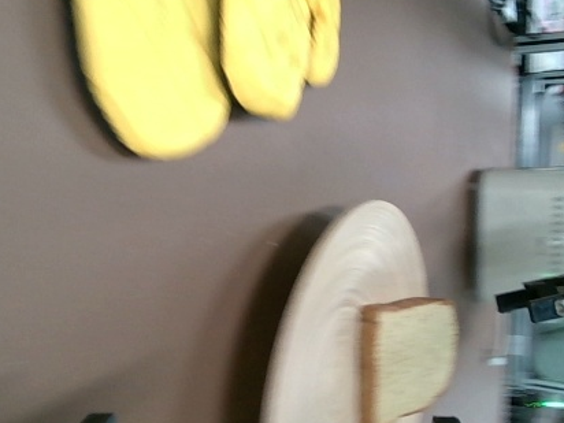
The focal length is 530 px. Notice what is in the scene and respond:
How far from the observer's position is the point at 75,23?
0.736ft

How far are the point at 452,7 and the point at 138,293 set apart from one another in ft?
2.23

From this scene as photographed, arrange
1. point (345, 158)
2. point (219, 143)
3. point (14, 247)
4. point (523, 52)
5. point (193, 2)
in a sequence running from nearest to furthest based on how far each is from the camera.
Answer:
point (14, 247) → point (193, 2) → point (219, 143) → point (345, 158) → point (523, 52)

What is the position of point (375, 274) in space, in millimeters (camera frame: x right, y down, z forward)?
(82, 55, 458)

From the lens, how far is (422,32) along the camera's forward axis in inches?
25.14

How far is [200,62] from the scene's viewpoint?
0.860 feet

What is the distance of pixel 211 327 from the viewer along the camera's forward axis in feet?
1.00

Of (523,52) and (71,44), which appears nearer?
(71,44)

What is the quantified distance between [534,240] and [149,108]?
75.3cm

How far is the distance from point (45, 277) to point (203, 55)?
4.97 inches

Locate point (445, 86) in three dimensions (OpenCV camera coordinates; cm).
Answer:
(23.0, -17.5, 73.7)

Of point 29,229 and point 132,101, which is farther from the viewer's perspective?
point 132,101

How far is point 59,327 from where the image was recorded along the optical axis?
0.22 meters

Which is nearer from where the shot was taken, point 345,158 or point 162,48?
point 162,48

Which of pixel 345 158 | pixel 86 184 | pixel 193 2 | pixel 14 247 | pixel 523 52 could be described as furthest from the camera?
pixel 523 52

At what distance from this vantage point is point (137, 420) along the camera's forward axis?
0.850ft

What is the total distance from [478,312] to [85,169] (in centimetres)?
93.1

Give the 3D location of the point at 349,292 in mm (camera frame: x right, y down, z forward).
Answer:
(54, 64, 417)

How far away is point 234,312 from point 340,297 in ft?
0.34

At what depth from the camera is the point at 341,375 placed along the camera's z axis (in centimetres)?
41.2

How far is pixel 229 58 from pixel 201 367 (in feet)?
0.55

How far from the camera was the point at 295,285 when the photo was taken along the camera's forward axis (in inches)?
15.23

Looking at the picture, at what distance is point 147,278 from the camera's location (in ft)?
0.86
